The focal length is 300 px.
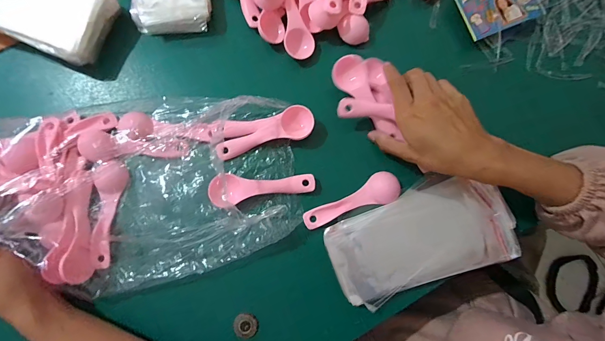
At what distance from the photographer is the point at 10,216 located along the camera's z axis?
0.29 metres

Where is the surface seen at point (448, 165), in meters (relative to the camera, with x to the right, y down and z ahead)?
(0.138, -0.005, 0.285)

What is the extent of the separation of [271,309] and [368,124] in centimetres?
23.3

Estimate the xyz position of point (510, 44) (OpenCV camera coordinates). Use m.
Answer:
(0.255, -0.155, 0.369)

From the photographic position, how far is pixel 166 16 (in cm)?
34.4

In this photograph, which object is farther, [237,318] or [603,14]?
[603,14]

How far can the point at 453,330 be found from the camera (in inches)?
13.18

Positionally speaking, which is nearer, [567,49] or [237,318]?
[237,318]

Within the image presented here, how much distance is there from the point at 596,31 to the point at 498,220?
28.4 centimetres

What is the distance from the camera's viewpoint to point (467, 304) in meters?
0.40

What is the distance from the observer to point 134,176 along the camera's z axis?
0.34 m

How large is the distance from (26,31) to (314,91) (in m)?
0.31

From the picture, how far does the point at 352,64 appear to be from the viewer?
1.085ft

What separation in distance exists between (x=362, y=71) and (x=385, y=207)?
0.15 metres

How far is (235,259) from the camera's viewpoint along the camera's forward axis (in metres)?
0.32

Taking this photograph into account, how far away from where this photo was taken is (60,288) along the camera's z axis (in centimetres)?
29.1

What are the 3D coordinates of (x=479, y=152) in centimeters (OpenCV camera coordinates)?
(16.0, -1.6, 27.2)

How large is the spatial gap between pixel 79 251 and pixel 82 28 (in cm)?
23.5

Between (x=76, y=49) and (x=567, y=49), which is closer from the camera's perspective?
(x=76, y=49)

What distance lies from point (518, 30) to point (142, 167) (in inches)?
18.55

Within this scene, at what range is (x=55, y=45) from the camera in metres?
0.32
